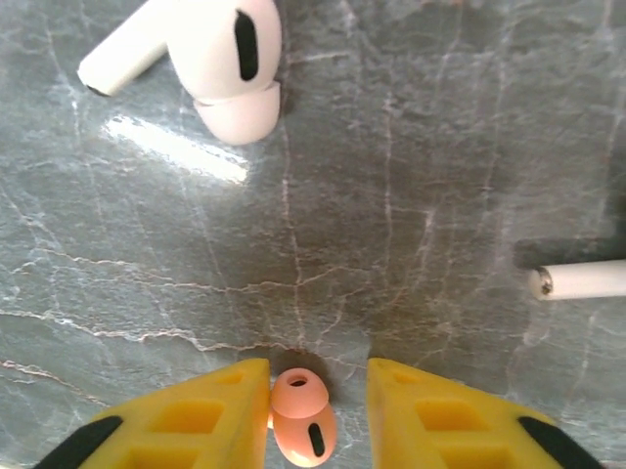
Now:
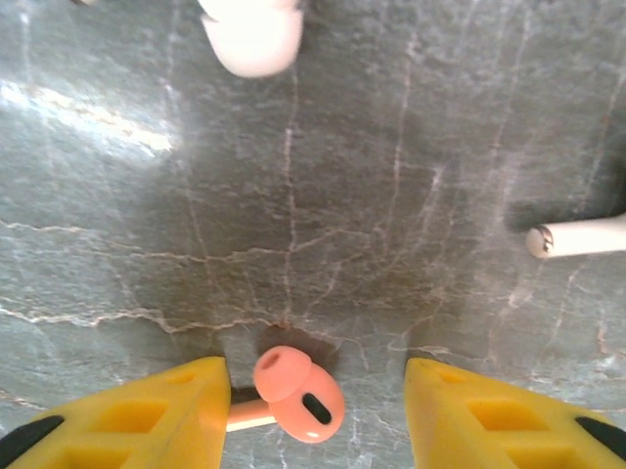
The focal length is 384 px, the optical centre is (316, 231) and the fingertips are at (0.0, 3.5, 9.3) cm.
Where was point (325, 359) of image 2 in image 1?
[339, 383]
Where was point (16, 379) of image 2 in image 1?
[87, 380]
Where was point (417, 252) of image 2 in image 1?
[418, 288]
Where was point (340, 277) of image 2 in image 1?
[346, 309]
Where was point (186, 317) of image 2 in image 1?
[214, 338]
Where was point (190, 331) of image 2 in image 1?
[218, 350]
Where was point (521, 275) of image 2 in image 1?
[533, 313]
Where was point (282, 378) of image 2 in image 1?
[296, 399]
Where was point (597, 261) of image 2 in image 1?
[620, 303]
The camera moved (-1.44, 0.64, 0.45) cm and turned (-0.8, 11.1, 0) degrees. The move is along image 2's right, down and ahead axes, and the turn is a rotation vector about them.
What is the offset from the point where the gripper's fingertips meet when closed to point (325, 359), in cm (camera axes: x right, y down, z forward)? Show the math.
Same point in image 1: (339, 383)
Lens distortion: small
Without the rotation = (339, 383) rotated by (0.8, -11.1, 0) degrees = (264, 378)
Parallax in x = 264 - 325 = -61 px
Pixels from centre = 264 - 316 = -52 px
Depth = (focal length * move right - pixels from centre * move ahead) / parallax = (384 * (-1.44) - (-52) * 0.45) / (-61) = (-552.96 - (-23.4)) / (-61) = -529.56 / (-61) = 8.7 cm
Right of the camera = (x - centre x) * depth / focal length = (325 - 316) * 8.7 / 384 = 0.2 cm
Down from the camera = (y - centre y) * depth / focal length = (359 - 231) * 8.7 / 384 = 2.9 cm
Offset = (right, down, depth) - fingertips = (0.2, 2.9, 8.7) - (0.0, 3.5, 9.3) = (0.2, -0.6, -0.6) cm
Between the fingers? yes
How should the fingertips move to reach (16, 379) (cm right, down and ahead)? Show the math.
Same point in image 1: (87, 380)
Lens distortion: small
Without the rotation = (87, 380) rotated by (0.8, -11.1, 0) degrees = (-27, 396)
Parallax in x = -27 - 16 = -43 px
Pixels from centre = -27 - 316 = -343 px
Depth = (focal length * move right - pixels from centre * move ahead) / parallax = (384 * (-1.44) - (-343) * 0.45) / (-43) = (-552.96 - (-154.35)) / (-43) = -398.61 / (-43) = 9.3 cm
Right of the camera: about -7.4 cm
Down from the camera: about 3.6 cm
Offset = (right, down, depth) - fingertips = (-7.4, 3.6, 9.3) - (0.0, 3.5, 9.3) = (-7.4, 0.1, 0.0) cm
Between the fingers? no
